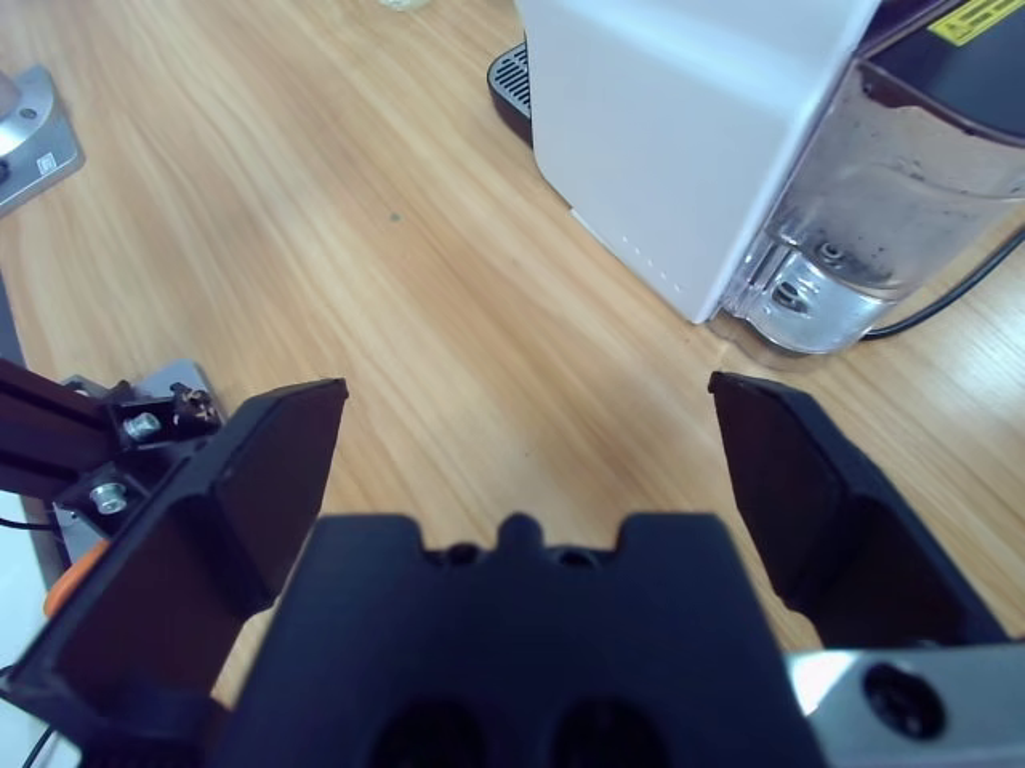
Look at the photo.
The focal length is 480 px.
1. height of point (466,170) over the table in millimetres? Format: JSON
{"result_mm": 0}
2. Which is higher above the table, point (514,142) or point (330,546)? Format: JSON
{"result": "point (330,546)"}
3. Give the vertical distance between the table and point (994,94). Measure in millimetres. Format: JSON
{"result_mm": 167}
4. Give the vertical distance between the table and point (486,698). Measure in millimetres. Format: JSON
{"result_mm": 221}
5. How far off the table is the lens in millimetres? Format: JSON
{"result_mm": 270}
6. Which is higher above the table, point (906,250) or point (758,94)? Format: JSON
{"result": "point (758,94)"}
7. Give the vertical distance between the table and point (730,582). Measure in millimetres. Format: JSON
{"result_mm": 212}
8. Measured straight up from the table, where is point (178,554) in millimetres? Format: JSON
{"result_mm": 200}
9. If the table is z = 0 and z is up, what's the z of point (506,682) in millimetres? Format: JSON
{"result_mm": 220}
